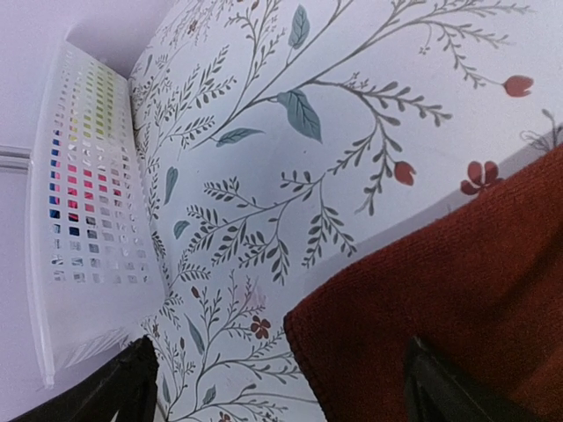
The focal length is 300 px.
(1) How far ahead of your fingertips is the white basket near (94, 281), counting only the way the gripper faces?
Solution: approximately 0.062 metres
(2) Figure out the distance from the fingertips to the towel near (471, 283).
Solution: approximately 0.069 metres
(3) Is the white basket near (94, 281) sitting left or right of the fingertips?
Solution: left
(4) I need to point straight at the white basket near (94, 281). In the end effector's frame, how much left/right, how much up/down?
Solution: 0.116 metres left; 0.024 metres down
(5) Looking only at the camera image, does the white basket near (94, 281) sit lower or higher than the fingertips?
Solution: higher
